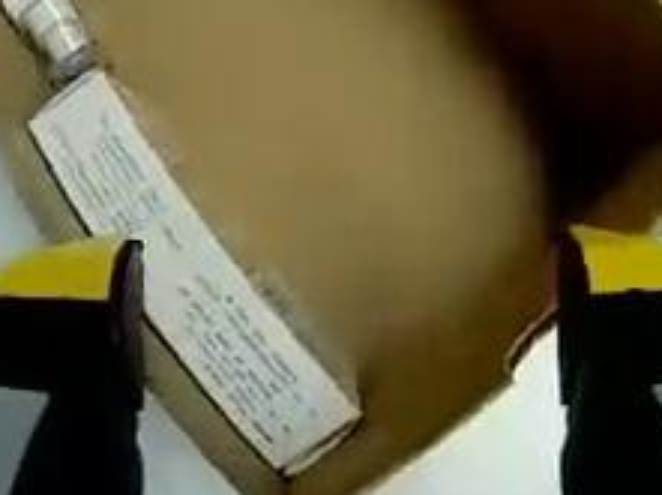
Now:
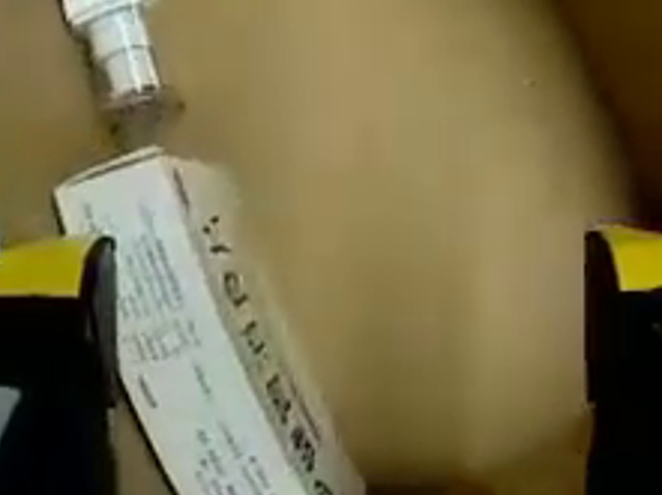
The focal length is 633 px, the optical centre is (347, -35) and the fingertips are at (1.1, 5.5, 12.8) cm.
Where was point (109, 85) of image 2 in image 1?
[50, 57]
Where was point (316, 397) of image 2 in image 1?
[280, 286]
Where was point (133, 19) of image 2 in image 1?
[59, 0]
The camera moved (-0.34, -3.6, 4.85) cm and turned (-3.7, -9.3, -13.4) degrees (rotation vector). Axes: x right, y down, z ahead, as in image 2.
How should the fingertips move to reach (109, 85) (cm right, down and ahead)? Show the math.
Same point in image 1: (50, 57)
Lens distortion: significant, but it mostly cancels in the depth
Without the rotation = (50, 57) rotated by (3.7, 9.3, 13.4) degrees = (160, -44)
Disparity in y = -44 - 85 = -129 px
Pixels from centre = -44 - (-35) = -9 px
Depth = (focal length * move down - pixels from centre * move ahead) / disparity = (633 * (-3.6) - (-9) * 4.85) / (-129) = (-2278.8 - (-43.65)) / (-129) = -2235.15 / (-129) = 17.3 cm
Right of the camera ~ -7.0 cm
Down from the camera ~ 3.5 cm
From the fingertips = (right, down, depth) - fingertips = (-7.0, 3.5, 17.3) - (1.1, 5.5, 12.8) = (-8.1, -2.0, 4.5) cm
If I closed now, would that point be between the fingertips? no
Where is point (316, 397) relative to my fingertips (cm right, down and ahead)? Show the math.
Same point in image 1: (280, 286)
Lens distortion: too large to triangulate
Depth by eye ~ 14.9 cm
Right of the camera ~ -0.9 cm
Down from the camera ~ 12.2 cm
From the fingertips = (right, down, depth) - fingertips = (-0.9, 12.2, 14.9) - (1.1, 5.5, 12.8) = (-2.0, 6.7, 2.1) cm
If I closed now, would that point be between the fingertips? no
